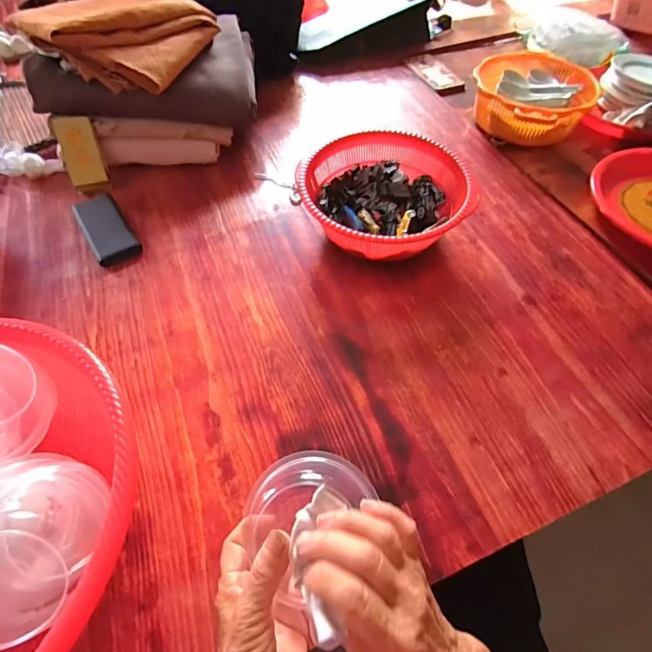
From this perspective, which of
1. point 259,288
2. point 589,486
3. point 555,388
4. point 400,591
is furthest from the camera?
point 259,288

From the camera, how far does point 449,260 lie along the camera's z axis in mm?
601

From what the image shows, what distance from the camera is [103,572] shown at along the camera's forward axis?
29.1 cm

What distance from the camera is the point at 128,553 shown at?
0.397m

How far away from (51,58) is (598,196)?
0.873 meters

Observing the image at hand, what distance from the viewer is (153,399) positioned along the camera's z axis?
0.487 metres

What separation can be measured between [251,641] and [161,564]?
0.170 meters

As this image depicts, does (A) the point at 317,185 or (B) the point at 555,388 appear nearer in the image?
(B) the point at 555,388

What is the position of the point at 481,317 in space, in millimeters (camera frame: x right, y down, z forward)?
(204, -11, 548)

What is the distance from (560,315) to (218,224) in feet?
1.675

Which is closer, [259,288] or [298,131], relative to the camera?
[259,288]

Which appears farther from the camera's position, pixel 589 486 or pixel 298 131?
pixel 298 131

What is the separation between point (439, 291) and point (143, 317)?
40.1cm

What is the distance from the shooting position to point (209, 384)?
1.630ft

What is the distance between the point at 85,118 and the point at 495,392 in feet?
2.395

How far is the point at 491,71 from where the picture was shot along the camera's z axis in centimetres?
83.5

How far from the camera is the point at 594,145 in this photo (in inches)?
30.45

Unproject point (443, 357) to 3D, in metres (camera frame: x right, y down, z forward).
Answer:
(0.146, 0.039, 0.516)

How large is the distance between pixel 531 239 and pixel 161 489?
23.59 inches

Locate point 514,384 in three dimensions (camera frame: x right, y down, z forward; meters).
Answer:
(0.226, 0.070, 0.498)

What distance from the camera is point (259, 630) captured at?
0.265m

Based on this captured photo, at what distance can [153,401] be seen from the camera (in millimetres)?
485

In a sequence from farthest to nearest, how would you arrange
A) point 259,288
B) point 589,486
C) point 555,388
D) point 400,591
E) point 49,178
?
point 49,178, point 259,288, point 555,388, point 589,486, point 400,591
